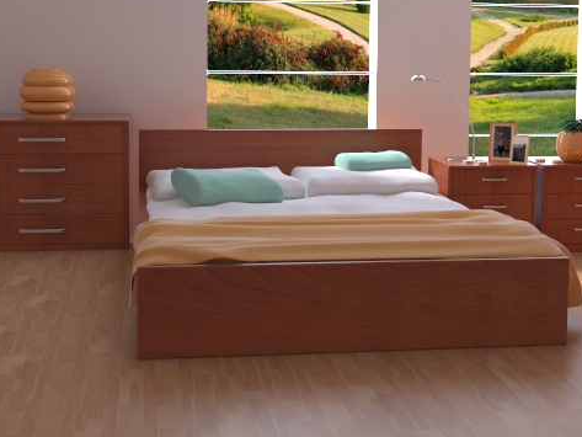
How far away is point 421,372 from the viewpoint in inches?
134

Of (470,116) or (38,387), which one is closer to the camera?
(38,387)

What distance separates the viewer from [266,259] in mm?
3554

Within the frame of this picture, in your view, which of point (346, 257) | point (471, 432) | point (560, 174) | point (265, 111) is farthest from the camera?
point (265, 111)

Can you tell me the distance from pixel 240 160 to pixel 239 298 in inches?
78.4

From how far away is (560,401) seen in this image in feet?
10.3

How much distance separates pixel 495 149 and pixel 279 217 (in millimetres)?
1587

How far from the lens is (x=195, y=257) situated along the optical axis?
354 cm

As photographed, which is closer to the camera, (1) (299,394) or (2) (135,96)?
(1) (299,394)

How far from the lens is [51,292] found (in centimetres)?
440

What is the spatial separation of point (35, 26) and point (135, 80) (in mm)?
565

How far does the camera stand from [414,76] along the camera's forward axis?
525cm

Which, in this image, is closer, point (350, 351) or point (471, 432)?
point (471, 432)

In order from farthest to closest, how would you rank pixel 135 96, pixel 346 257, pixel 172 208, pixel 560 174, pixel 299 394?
1. pixel 135 96
2. pixel 560 174
3. pixel 172 208
4. pixel 346 257
5. pixel 299 394

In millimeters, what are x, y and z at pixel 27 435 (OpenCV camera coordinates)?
(-671, 549, 2864)

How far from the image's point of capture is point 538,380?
3.31 m

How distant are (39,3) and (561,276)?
3066 millimetres

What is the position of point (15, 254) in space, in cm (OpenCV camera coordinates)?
(-128, 16, 515)

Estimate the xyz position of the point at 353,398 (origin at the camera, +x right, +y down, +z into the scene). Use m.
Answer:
(0.18, 0.51, 3.15)

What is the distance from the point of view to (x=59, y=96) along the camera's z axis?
5189mm

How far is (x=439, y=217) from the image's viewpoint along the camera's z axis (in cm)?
418

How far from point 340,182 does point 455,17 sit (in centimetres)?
136

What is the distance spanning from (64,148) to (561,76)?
3.97 m
